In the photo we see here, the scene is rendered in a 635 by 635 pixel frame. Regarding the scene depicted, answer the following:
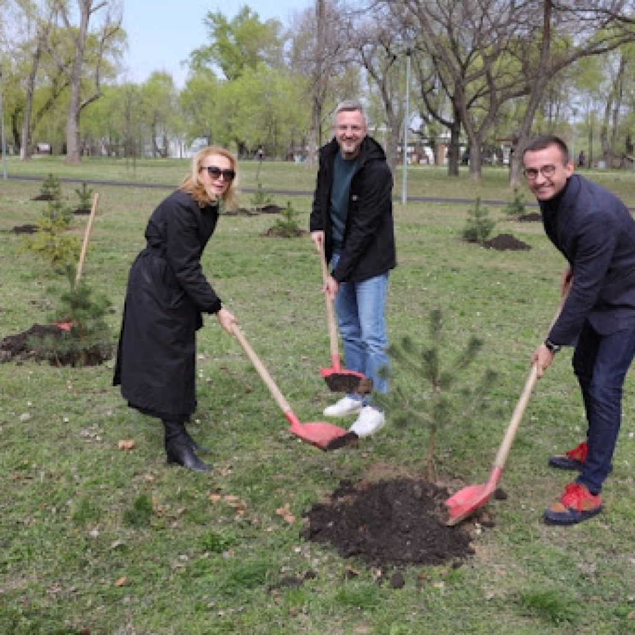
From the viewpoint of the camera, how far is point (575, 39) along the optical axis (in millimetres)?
31422

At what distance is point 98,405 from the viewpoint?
510cm

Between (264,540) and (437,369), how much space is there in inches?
47.7

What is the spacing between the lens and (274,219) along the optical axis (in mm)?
15992

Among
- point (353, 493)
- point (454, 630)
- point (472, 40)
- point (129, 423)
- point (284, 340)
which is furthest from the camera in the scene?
point (472, 40)

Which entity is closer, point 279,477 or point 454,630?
point 454,630

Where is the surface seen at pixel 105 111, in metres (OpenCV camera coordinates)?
(-18.34, -17.80, 61.47)

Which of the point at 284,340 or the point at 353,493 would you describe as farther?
the point at 284,340

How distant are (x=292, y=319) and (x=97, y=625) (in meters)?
4.92

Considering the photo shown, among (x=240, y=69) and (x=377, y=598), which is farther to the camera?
(x=240, y=69)

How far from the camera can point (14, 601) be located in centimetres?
304

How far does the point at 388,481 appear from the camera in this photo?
12.2 ft

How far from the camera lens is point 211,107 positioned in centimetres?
5809

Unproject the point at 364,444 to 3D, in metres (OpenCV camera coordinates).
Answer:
(0.30, 0.81, 4.51)

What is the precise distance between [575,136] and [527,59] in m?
47.8

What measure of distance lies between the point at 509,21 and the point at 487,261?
686 inches

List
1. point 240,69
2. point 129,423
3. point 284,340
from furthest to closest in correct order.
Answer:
1. point 240,69
2. point 284,340
3. point 129,423

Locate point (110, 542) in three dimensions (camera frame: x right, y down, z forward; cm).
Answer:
(-101, 110, 347)

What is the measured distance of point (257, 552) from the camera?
3.40m

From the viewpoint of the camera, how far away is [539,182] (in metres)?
3.34

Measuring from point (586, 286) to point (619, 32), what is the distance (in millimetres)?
33880

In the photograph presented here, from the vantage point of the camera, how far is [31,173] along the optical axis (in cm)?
2962

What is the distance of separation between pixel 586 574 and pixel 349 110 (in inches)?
108
